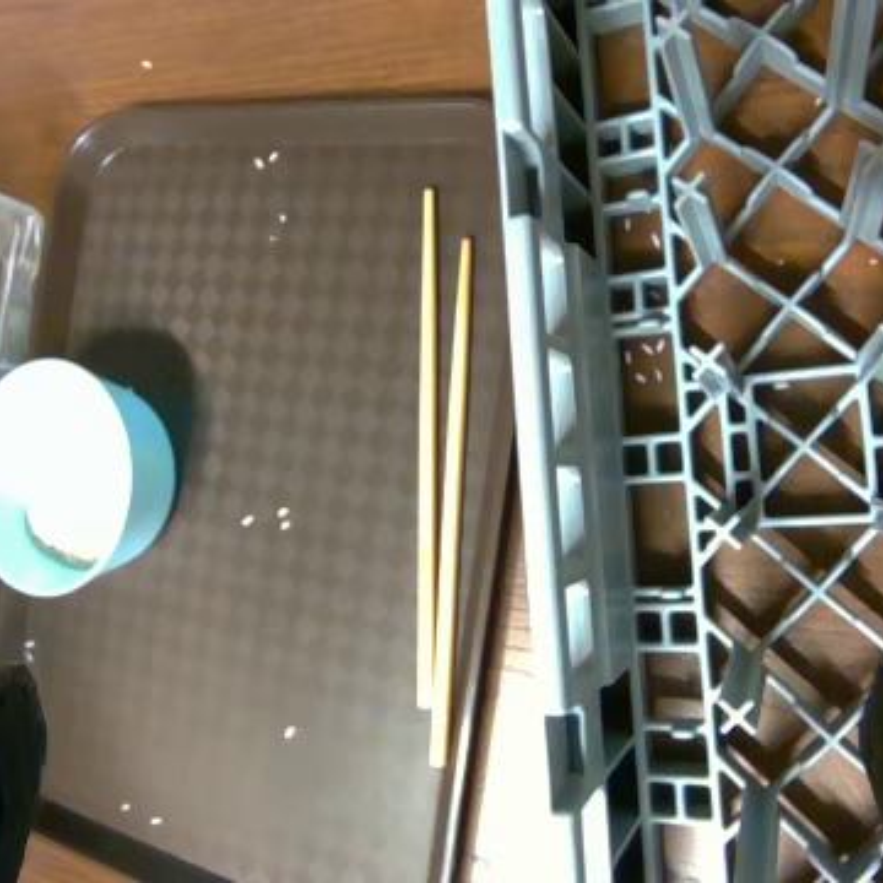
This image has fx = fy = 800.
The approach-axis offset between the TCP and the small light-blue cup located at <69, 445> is 32.4 cm.
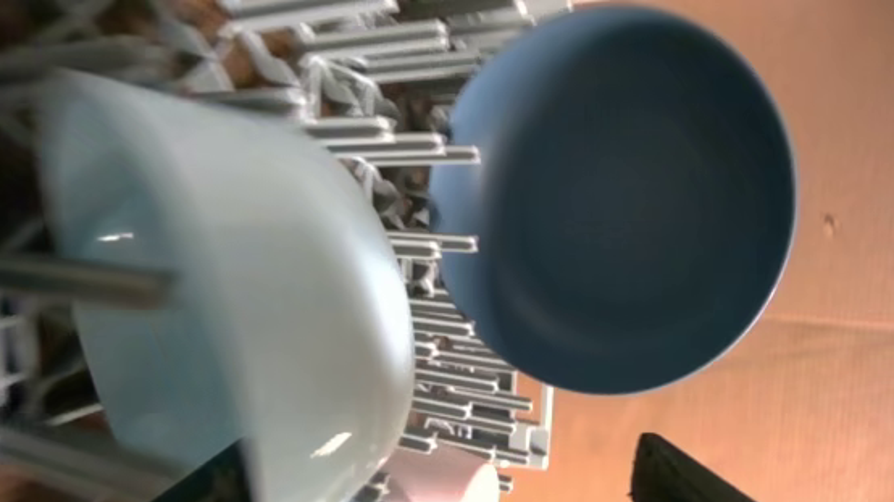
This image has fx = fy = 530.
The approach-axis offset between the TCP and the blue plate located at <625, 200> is 22.1 cm.
